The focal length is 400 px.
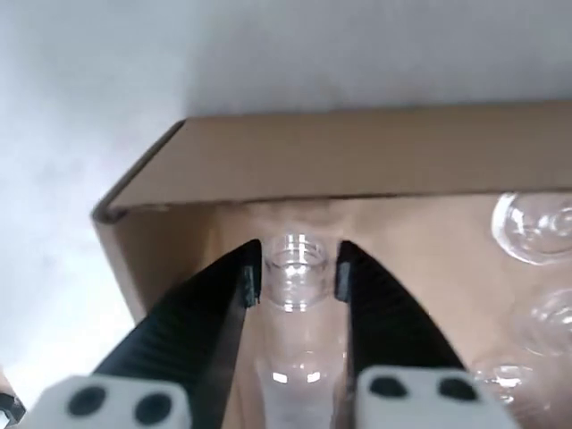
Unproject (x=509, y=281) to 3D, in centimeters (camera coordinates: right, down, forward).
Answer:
(9.0, 2.8, 16.9)

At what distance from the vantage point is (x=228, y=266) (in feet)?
0.42

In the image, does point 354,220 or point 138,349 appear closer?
point 138,349

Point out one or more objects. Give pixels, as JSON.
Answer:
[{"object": "clear bottle", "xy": [297, 255]}, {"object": "cardboard box", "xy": [357, 151]}]

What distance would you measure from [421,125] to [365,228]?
0.06 m

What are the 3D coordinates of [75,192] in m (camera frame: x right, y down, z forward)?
(-0.085, -0.009, 0.157)

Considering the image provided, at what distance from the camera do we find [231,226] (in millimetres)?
165

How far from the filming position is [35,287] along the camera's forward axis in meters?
0.18

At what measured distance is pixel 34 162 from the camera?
0.15 metres

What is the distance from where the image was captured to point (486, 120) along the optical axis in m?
0.12

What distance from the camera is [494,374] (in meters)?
0.20

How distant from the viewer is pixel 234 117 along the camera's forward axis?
13.7 cm

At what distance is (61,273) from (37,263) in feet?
0.04

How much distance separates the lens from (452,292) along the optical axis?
0.18 m

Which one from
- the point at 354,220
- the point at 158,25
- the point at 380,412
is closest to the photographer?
the point at 380,412

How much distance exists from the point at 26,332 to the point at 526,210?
0.755 ft

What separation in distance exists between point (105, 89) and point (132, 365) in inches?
3.68

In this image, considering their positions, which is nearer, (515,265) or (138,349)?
(138,349)
